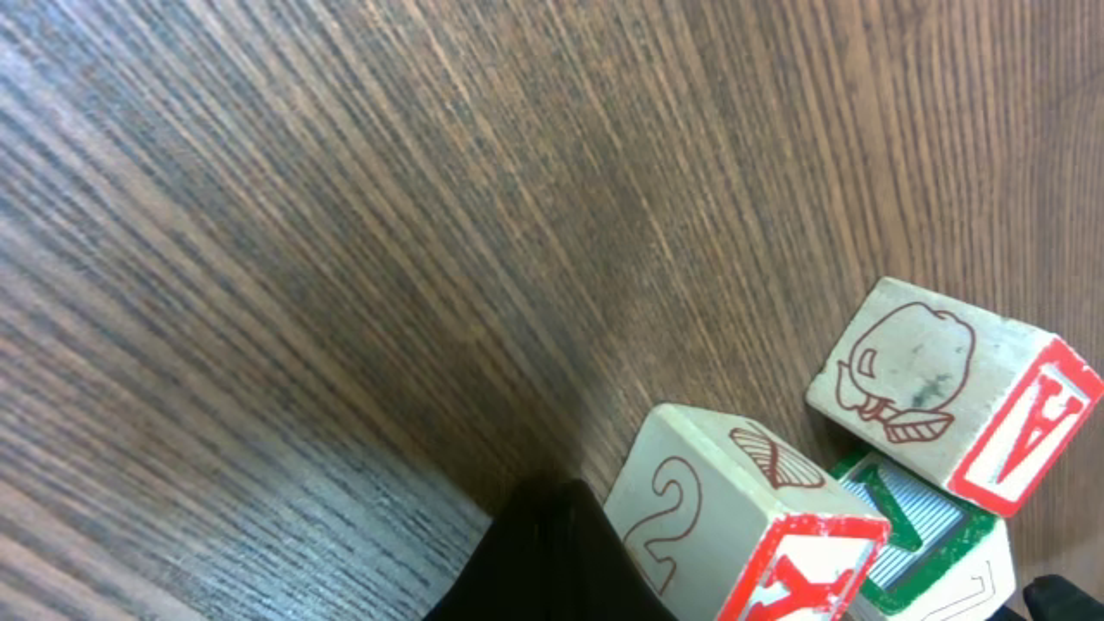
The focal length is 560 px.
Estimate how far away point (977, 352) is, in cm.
9.2
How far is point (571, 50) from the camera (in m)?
0.07
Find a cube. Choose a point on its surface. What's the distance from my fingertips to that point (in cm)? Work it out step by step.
Where the fingertips would meet: at (547, 510), depth ≈ 9.5 cm
Cube: at (953, 385), depth ≈ 9.3 cm
Ahead = object depth - fingertip depth = 9.3 - 9.5 = -0.2 cm
Right of the fingertips ≈ 6.8 cm
Down from the fingertips ≈ -2.1 cm
Straight-line distance = √(ahead² + right² + down²) = √((-0.2)² + 6.8² + (-2.1)²) = 7.1 cm
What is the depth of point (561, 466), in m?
0.10
